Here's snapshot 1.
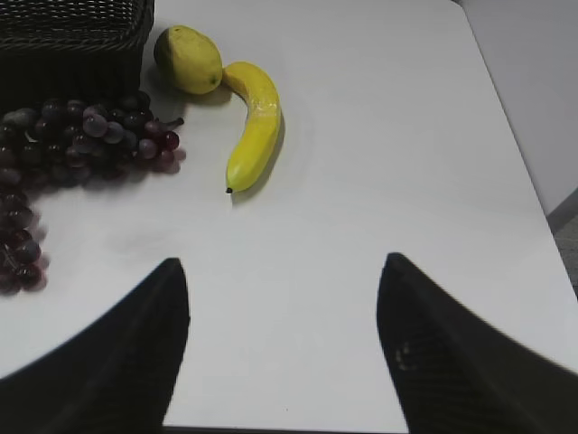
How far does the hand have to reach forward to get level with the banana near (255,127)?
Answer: 323 millimeters
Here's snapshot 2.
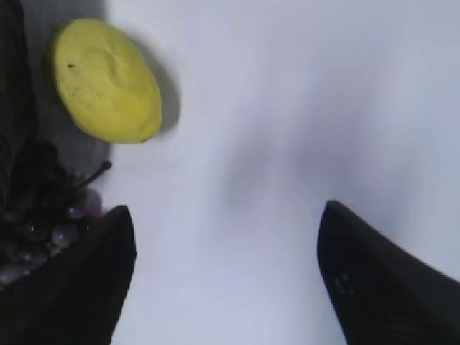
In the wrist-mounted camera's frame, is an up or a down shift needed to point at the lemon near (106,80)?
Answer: up
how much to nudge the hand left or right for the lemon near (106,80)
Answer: left: 65 millimeters
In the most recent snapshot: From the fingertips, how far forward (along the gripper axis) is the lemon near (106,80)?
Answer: 98 millimeters
